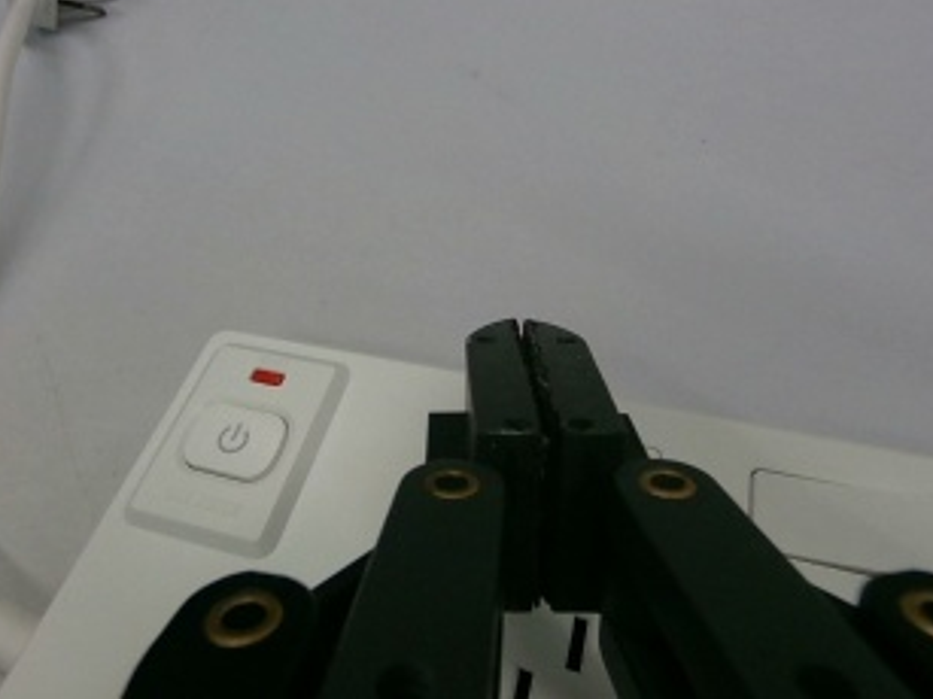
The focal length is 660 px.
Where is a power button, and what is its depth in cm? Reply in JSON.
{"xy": [235, 439], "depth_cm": 11.7}
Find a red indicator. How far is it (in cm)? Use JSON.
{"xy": [268, 378], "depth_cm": 12.4}
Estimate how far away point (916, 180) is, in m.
0.174
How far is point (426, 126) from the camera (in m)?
0.208
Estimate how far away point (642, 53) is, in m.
0.220
